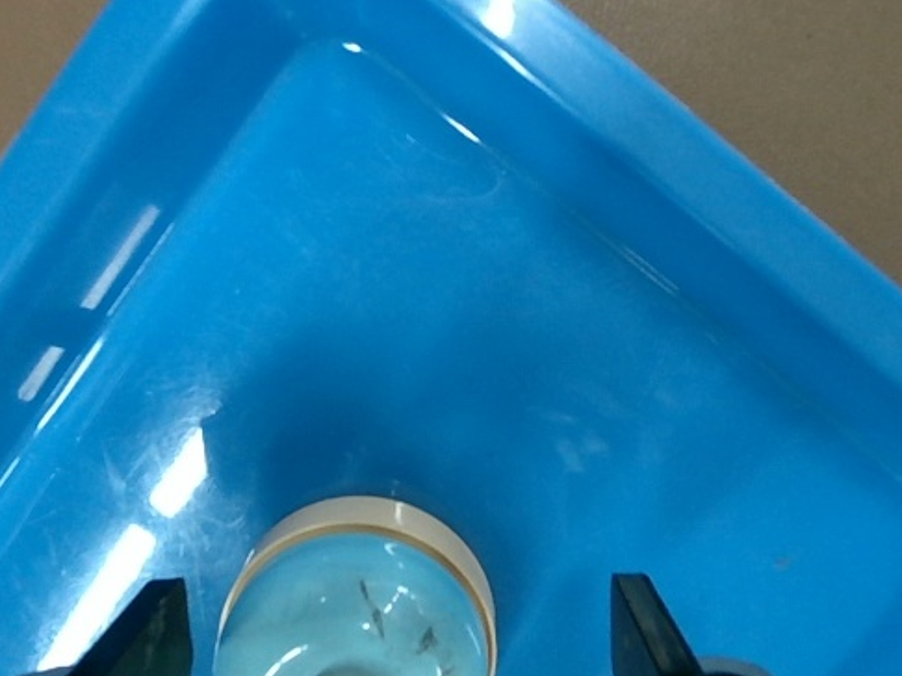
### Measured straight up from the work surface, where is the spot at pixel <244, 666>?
Approximately 1.4 inches

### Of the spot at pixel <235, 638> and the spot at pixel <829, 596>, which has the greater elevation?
The spot at pixel <235, 638>

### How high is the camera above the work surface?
Approximately 6.6 inches

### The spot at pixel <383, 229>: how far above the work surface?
Approximately 0.0 inches

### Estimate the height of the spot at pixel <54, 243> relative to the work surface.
Approximately 1.2 inches

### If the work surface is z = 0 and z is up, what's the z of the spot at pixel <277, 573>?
Approximately 1.0 inches

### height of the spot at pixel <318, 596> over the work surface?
Approximately 1.3 inches

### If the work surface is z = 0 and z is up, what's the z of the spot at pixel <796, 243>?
Approximately 1.3 inches

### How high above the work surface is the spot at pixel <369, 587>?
Approximately 1.2 inches

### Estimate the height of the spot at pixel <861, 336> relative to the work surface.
Approximately 1.3 inches

